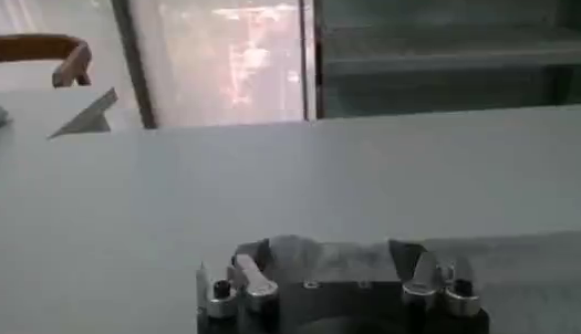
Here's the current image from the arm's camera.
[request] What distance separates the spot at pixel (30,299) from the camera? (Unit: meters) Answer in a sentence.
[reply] That's 0.22 m.
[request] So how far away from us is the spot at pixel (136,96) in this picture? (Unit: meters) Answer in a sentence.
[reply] That's 1.60 m.
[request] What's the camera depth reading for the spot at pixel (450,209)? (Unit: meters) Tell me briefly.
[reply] About 0.27 m from the camera.
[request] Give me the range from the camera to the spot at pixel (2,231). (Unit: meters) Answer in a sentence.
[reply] Its depth is about 0.28 m.
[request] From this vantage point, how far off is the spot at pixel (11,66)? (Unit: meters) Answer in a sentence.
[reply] The depth is 1.52 m.
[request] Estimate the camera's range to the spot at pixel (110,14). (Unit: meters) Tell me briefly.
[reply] Estimated at 1.46 m.
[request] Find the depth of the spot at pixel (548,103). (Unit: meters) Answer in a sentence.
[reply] That's 1.34 m.
